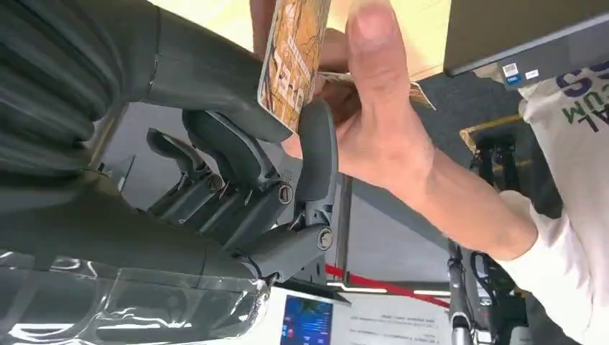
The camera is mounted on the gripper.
Q: Give me the direct distance from the spot at pixel <503, 29> to the spot at pixel <498, 47>. Answer in mm.
A: about 17 mm
Q: Please estimate how far the spot at pixel <434, 19> lies from the spot at pixel <164, 165>. Answer in mm.
A: about 2672 mm
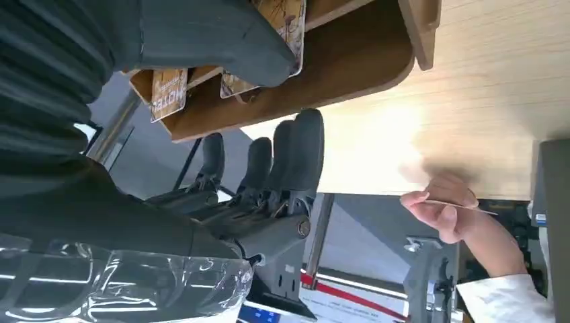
Q: Give me the direct distance from the spot at pixel <450, 213> to the spot at pixel <419, 104>. Answer in mm.
A: about 165 mm
Q: Please estimate how far the spot at pixel <454, 17> lies from the spot at pixel <434, 111>. Answer in mm.
A: about 119 mm
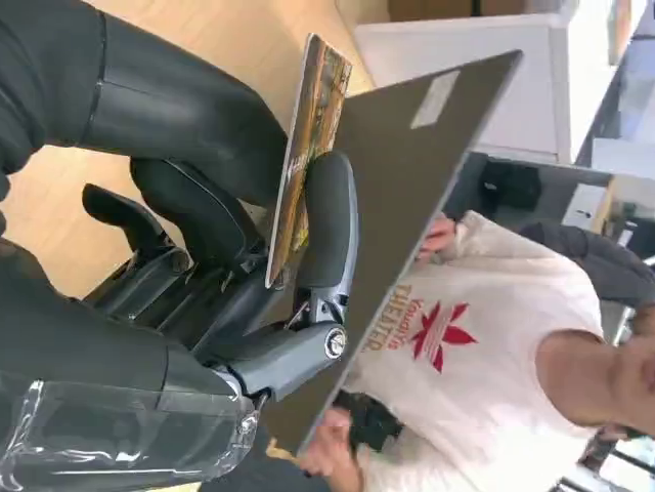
Q: Give me the direct distance from the spot at pixel <512, 38> to the spot at pixel <431, 95>. Answer in mm.
A: about 123 mm
Q: Please estimate how far the spot at pixel <553, 431> lies from the spot at pixel <554, 34>. Answer in mm.
A: about 479 mm
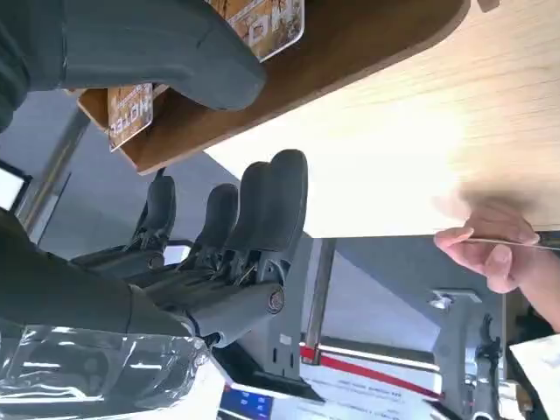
Q: Give me the direct distance from the thin card at <515, 241> to the spot at pixel <327, 184>. Answer in mm.
A: about 209 mm
Q: Please estimate how far the spot at pixel <508, 239> lies from the spot at pixel <532, 28>. Answer in mm.
A: about 229 mm
